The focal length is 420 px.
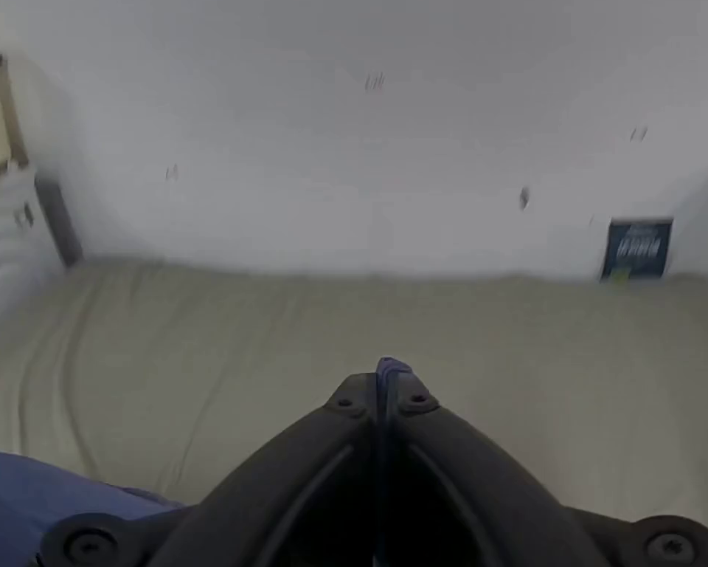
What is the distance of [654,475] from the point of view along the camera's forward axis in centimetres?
48.0

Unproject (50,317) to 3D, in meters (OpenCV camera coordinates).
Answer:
(-0.869, 0.139, 1.014)

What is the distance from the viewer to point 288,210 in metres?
1.12

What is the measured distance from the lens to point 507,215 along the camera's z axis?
0.97 meters

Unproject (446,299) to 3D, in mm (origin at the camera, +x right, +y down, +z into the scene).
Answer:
(213, 40, 955)

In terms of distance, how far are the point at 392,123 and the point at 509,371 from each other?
1.972 ft

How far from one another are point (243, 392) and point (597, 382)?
649 mm

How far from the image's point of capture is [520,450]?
1.940 ft

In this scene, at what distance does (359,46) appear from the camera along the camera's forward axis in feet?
2.73

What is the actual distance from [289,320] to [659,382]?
776 mm

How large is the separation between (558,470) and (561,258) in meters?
0.61

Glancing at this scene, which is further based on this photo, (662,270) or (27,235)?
(27,235)

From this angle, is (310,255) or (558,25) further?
(310,255)

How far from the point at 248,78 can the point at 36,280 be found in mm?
1078

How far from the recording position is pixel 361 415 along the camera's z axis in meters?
0.09

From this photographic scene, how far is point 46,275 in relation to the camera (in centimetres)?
129.8

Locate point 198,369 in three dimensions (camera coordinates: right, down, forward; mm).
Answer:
(-325, 188, 840)

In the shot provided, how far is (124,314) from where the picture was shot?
1.02 m

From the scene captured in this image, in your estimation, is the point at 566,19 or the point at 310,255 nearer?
the point at 566,19

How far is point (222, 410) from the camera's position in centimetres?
74.2

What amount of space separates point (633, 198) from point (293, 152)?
86.8cm

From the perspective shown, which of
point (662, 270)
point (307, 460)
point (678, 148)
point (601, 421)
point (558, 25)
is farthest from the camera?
point (662, 270)

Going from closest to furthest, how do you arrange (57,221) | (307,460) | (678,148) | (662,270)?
(307,460) < (678,148) < (662,270) < (57,221)
